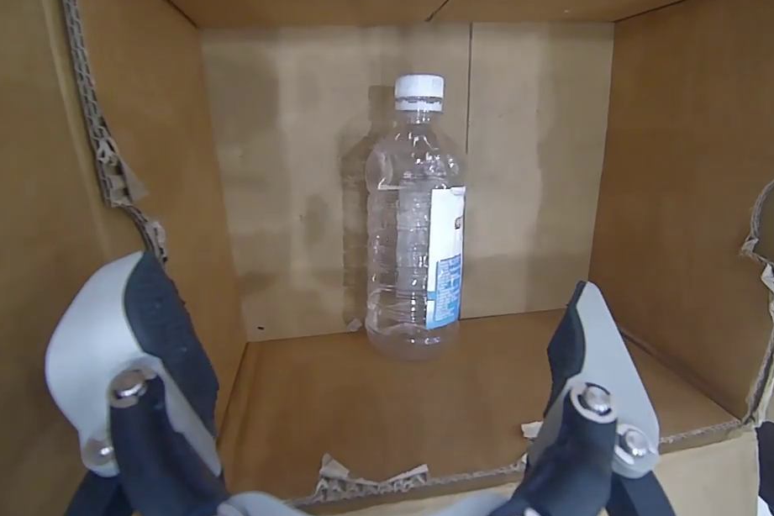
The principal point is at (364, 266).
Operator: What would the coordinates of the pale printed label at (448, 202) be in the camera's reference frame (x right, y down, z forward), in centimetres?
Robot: (4.7, -3.8, 24.6)
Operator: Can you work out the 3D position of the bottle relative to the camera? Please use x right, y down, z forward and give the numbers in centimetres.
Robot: (2.7, -5.6, 24.8)
